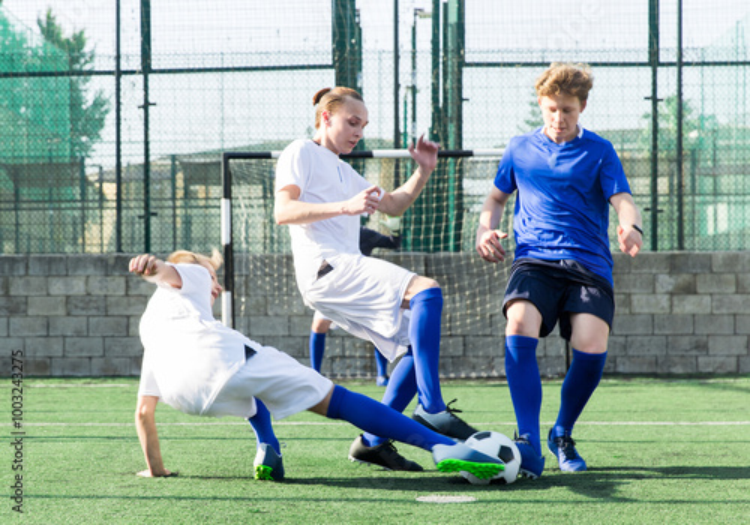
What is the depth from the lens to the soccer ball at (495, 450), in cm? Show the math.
Opposite edges: (459, 472), (518, 472)
Physical size parallel to the image plane ≈ 20.2 cm
Size in the image = 518 − 459 = 59 px
Focal length ≈ 1670 px
Depth = focal length × physical size / size in the image = 1670 × 20.2 / 59 = 571.8 cm
